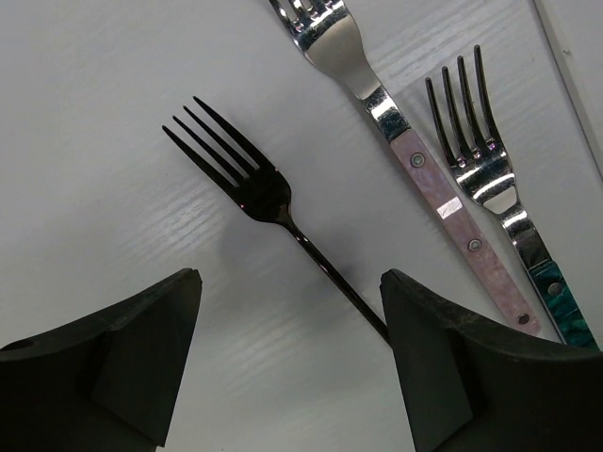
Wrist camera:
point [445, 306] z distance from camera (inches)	3.9
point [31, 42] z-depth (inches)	5.8
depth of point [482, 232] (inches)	6.5
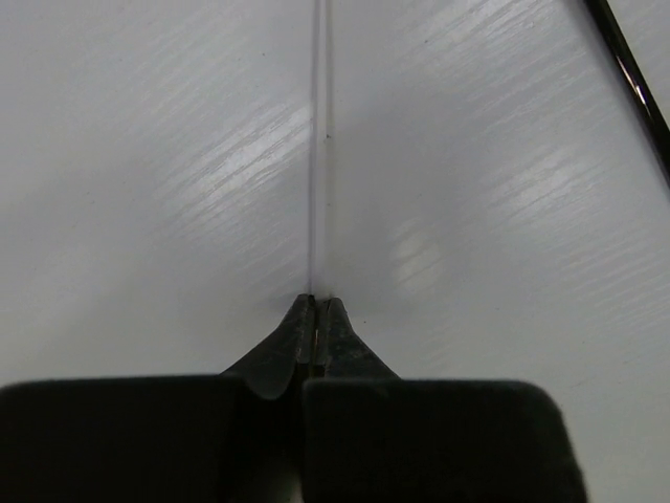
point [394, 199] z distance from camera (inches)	5.3
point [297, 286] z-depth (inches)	5.8
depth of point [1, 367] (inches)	6.4
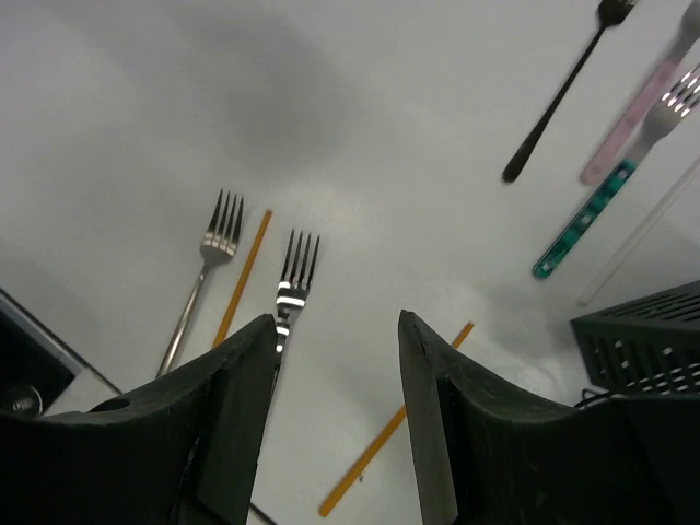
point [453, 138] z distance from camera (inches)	13.5
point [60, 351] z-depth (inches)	13.1
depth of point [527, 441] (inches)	1.7
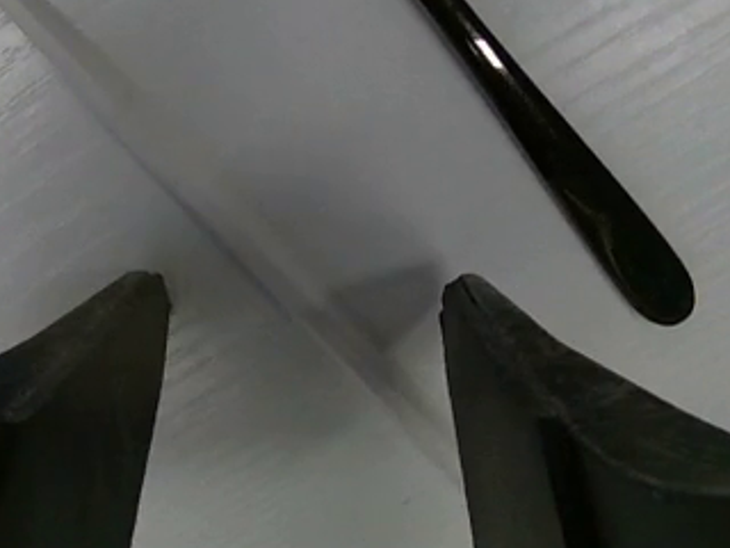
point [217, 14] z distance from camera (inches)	5.2
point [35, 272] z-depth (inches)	5.7
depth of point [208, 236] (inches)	5.8
